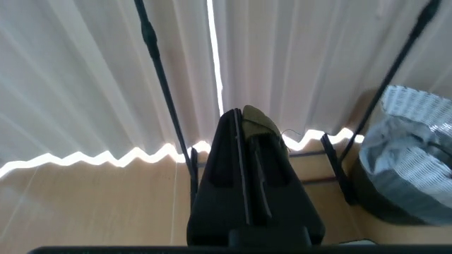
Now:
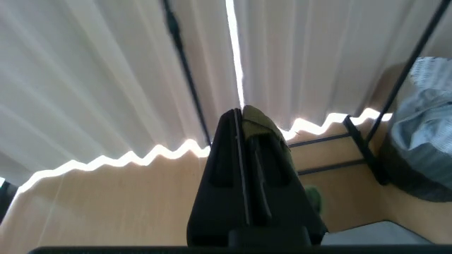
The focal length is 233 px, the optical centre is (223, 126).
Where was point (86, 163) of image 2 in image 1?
[61, 157]
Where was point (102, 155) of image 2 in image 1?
[78, 151]
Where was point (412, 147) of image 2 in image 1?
[375, 172]
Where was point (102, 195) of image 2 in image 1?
[74, 192]
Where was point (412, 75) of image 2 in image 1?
[383, 102]
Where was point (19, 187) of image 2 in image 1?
out of view
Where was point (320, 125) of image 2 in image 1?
[299, 140]
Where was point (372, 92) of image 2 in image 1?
[350, 112]
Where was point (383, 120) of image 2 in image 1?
[356, 141]
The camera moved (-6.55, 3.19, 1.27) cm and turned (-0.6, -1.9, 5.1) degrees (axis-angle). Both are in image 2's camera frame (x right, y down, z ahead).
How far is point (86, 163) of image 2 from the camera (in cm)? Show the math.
Same point in image 1: (61, 157)
Lens distortion: small
Corrected for the turn = (61, 157) rotated by (0.6, 1.9, -5.1) degrees = (76, 167)
Shift in x = 76 - 86 = -10 px
Pixels from centre = 76 - 223 = -147 px
Depth = (focal length * move right - pixels from centre * move ahead) / shift = (233 * (-6.55) - (-147) * 1.27) / (-10) = (-1526.15 - (-186.69)) / (-10) = -1339.46 / (-10) = 133.9 cm
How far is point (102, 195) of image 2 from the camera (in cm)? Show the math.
Same point in image 1: (74, 192)
Lens distortion: small
Corrected for the turn = (74, 192) rotated by (0.6, 1.9, -5.1) degrees = (91, 200)
Shift in x = 91 - 102 = -11 px
Pixels from centre = 91 - 223 = -132 px
Depth = (focal length * move right - pixels from centre * move ahead) / shift = (233 * (-6.55) - (-132) * 1.27) / (-11) = (-1526.15 - (-167.64)) / (-11) = -1358.51 / (-11) = 123.5 cm
